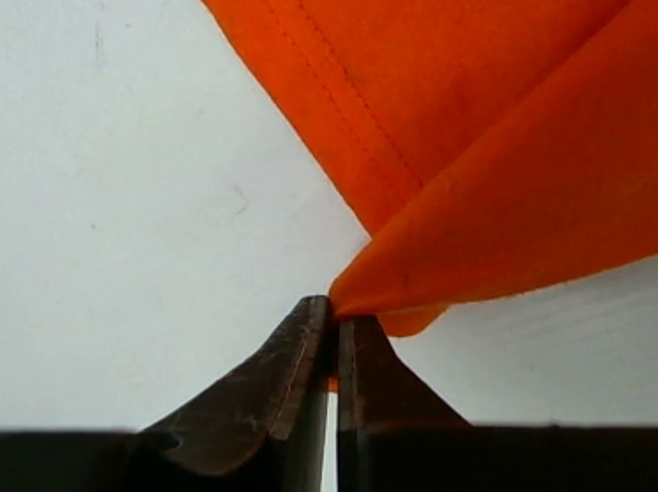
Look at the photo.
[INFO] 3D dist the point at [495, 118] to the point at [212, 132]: 0.07 meters
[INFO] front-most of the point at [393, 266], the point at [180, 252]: the point at [393, 266]
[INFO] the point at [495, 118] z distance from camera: 0.14 meters
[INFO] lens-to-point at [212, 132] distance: 0.17 meters
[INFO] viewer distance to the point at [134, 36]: 0.17 meters
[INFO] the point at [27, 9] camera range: 0.18 meters
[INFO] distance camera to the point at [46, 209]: 0.22 meters
